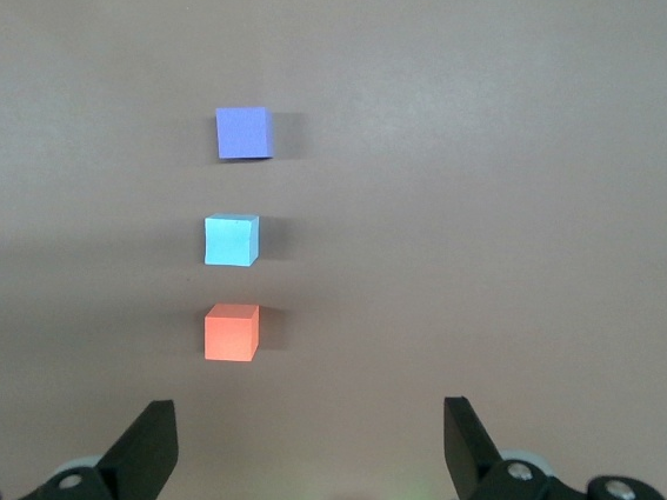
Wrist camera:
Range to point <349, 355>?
0.677 metres
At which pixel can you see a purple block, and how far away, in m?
<244, 133>, 0.557 metres
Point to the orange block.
<232, 331>
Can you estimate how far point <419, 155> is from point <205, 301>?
0.367 metres
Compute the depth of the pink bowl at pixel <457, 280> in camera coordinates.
Can't see any pink bowl
